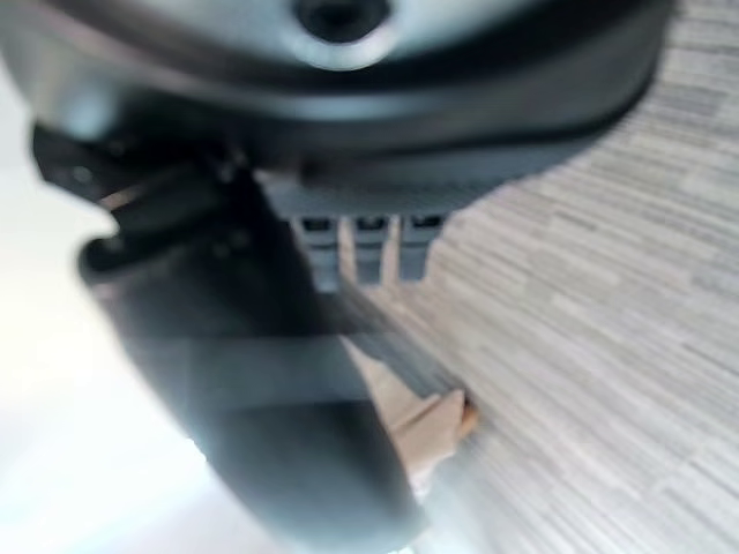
greater camera distance (pixel (733,247), pixel (640,256)): pixel (640,256)
pixel (540,433) camera depth: 876 mm
pixel (605,481) depth estimate: 765 mm
3D dist pixel (733,247) to pixel (640,388): 296 mm
camera depth of pixel (731,81): 485 mm
